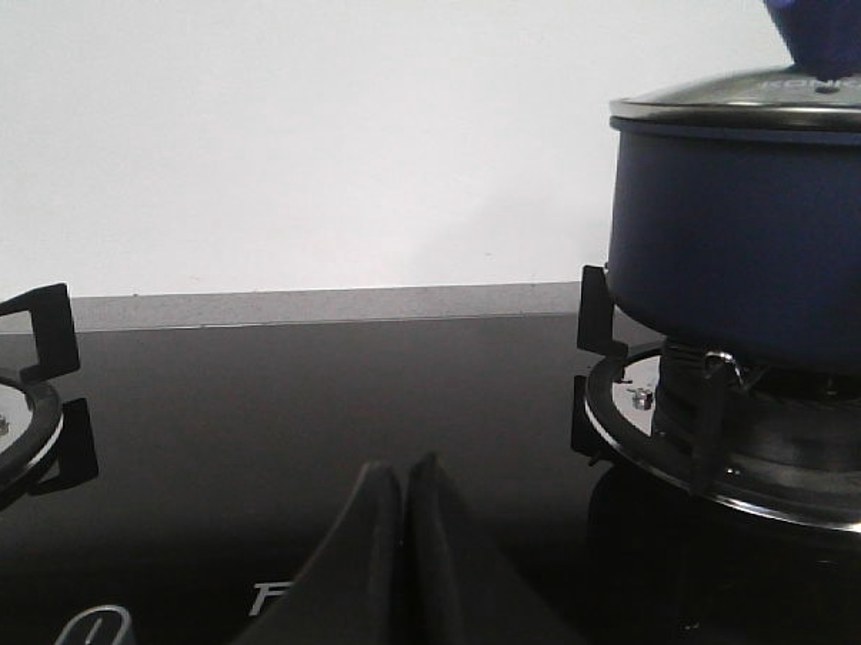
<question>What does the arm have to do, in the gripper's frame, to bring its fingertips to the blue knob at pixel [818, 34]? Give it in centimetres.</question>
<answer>16 centimetres right; 8 centimetres up; 19 centimetres forward.</answer>
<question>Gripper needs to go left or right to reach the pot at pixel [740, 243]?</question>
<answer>Right.</answer>
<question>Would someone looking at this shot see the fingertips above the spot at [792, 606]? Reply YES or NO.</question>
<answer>YES.</answer>
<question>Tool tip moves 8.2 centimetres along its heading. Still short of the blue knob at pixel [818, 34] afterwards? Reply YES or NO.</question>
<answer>YES.</answer>
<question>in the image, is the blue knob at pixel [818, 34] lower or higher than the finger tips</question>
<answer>Higher.</answer>
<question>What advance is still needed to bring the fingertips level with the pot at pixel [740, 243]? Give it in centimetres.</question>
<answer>14 centimetres.</answer>
